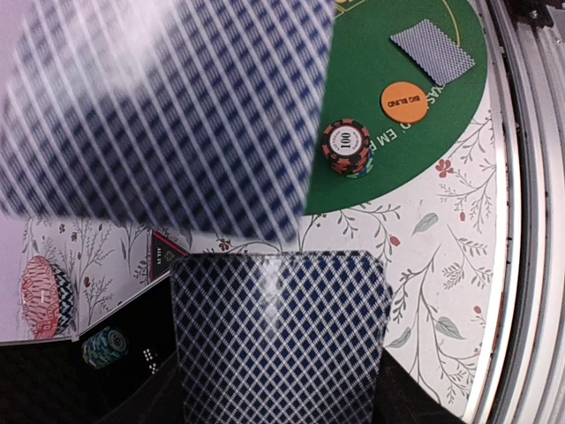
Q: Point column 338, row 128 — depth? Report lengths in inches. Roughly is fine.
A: 9 in
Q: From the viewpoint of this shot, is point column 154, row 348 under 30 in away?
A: yep
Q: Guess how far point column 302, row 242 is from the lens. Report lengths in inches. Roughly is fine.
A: 11 in
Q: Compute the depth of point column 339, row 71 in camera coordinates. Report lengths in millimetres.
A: 304 mm
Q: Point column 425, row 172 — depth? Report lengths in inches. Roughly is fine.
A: 10 in
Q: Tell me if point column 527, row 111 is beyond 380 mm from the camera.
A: nope
